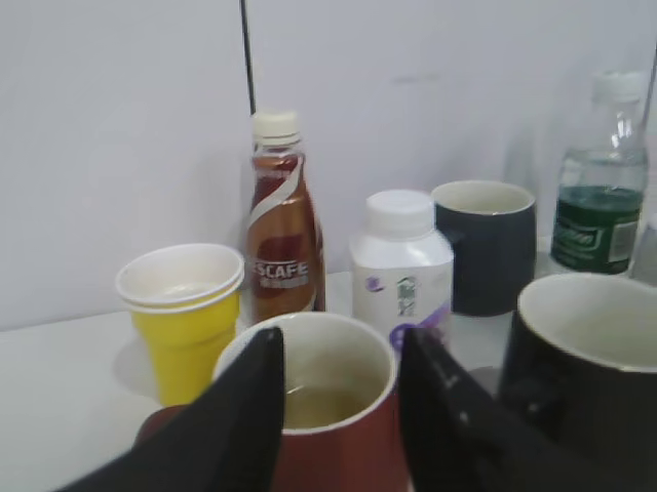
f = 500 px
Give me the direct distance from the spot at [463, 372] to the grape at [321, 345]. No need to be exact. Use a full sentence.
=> I'd need a view that shows the grape, and this one doesn't.
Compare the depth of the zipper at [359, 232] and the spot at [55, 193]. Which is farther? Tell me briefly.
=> I can't see the zipper here.
How far does the camera sit from the spot at [365, 53]? No need to be exact. Tell me briefly.
=> I'd estimate 0.41 m.
Point to any cup, then give the depth in metres.
=> [335, 455], 0.18 m
